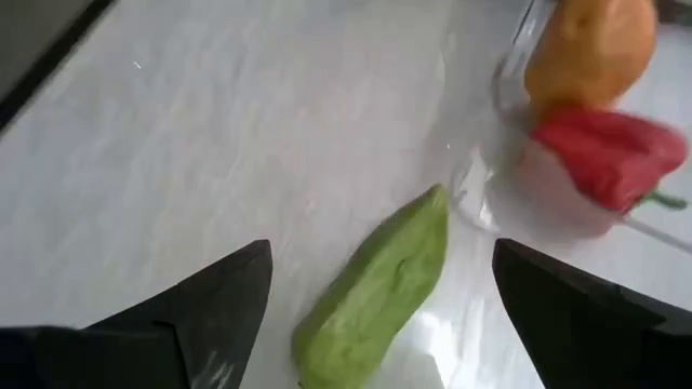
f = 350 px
Relative to the gripper, how far over to the left or right is the red pepper at 619,150 in inches? Return JSON. Use signs: + is left.
Answer: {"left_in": -5.8}
how far is the hand from the green pod at 371,300 at the finger tips
I need it in inches. Return JSON.
Answer: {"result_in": 3.7}
How far forward is the red pepper at 619,150, measured from the fingertips along where the gripper points in inches? Return JSON.
Answer: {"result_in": 4.0}
How far is the red pepper at 619,150 from the tool's pointing line, up or down, in the wrist camera image in inches? Return JSON. Count down as positive.
Answer: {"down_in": -0.4}
